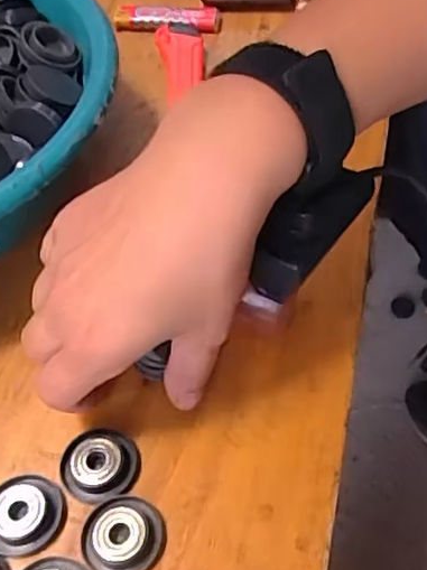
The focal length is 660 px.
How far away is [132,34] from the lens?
0.512 meters

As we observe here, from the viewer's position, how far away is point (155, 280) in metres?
0.237

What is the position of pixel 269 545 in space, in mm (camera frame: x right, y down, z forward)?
(24, 110, 285)

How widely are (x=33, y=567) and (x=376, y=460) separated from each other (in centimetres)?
61.6

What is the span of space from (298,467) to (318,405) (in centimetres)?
3.1

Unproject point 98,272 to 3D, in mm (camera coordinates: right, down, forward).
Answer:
(-42, -5, 247)

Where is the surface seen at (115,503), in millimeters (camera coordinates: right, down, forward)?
(-41, 93, 292)

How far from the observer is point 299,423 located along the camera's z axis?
316mm

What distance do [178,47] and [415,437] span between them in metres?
0.582

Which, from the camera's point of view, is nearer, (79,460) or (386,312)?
(79,460)

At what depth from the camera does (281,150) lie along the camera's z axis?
233mm

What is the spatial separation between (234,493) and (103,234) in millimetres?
132

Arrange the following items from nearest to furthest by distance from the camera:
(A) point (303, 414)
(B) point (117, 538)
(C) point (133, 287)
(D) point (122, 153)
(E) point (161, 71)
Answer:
(C) point (133, 287), (B) point (117, 538), (A) point (303, 414), (D) point (122, 153), (E) point (161, 71)

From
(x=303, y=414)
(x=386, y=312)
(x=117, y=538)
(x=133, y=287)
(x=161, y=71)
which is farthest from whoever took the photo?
(x=386, y=312)

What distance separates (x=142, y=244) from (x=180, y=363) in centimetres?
7.3

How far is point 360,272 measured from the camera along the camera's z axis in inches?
14.49

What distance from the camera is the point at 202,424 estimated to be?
0.319m

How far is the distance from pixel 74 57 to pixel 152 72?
0.370ft

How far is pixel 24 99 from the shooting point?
350 millimetres

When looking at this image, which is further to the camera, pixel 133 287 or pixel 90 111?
pixel 90 111

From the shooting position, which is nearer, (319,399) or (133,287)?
(133,287)

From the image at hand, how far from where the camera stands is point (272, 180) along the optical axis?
236 millimetres

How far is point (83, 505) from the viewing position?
0.297 meters
